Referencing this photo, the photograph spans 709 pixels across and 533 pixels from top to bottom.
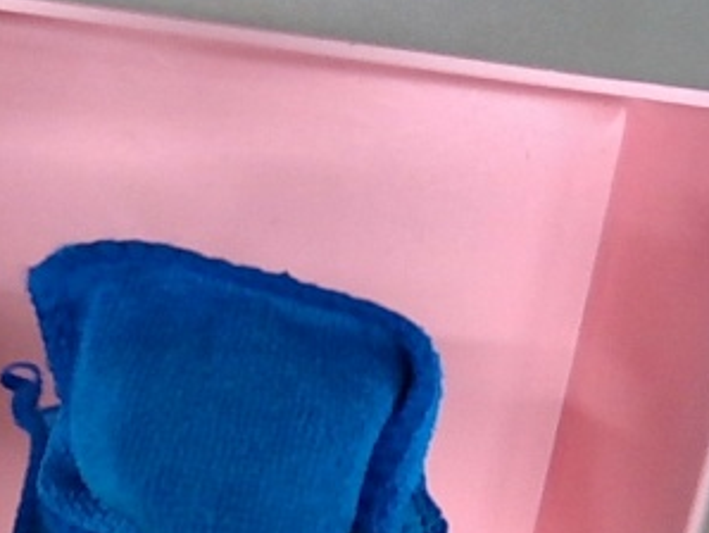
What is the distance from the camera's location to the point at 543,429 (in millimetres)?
373

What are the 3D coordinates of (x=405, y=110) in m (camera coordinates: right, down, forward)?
(0.018, -0.056, 0.329)

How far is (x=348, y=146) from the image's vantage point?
0.331m

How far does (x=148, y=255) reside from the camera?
0.532 feet

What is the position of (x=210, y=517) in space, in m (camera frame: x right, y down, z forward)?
(-0.023, 0.040, 0.149)

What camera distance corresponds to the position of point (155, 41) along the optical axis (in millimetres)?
314

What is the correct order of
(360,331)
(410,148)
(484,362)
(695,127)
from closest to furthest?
(360,331) → (695,127) → (410,148) → (484,362)

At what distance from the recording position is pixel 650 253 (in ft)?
1.026

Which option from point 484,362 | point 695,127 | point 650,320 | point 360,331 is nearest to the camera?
point 360,331

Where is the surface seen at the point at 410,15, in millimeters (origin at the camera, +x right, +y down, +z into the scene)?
(20, -89, 321)

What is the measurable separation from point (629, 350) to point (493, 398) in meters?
0.064

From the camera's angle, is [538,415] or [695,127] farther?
[538,415]

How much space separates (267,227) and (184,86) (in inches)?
2.31

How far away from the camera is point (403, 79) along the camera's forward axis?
0.326m

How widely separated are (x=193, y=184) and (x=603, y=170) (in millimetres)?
151

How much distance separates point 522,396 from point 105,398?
0.242 m

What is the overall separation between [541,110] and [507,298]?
0.238 ft

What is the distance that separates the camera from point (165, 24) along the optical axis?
246mm

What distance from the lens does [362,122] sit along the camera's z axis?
0.329m

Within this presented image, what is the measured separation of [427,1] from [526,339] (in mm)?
134

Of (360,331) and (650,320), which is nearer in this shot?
(360,331)

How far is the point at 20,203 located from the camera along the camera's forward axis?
32.6 centimetres

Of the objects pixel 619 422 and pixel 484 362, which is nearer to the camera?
pixel 619 422
